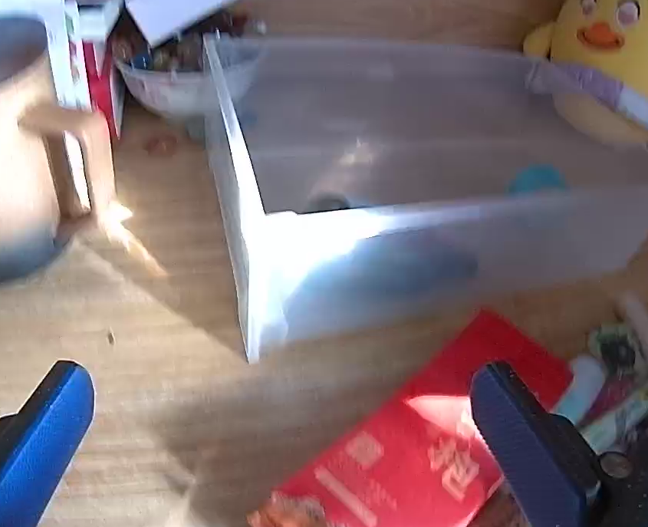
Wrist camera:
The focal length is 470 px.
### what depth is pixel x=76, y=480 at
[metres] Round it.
The camera is 0.15 metres from pixel x=76, y=480.

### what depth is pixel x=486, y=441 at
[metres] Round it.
The camera is 0.10 metres from pixel x=486, y=441.

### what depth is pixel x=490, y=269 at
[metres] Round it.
The camera is 0.21 metres from pixel x=490, y=269.

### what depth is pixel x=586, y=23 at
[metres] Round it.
The camera is 0.33 metres from pixel x=586, y=23.

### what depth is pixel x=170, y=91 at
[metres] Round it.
The camera is 0.27 metres from pixel x=170, y=91.

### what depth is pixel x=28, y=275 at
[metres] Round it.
The camera is 0.20 metres from pixel x=28, y=275.

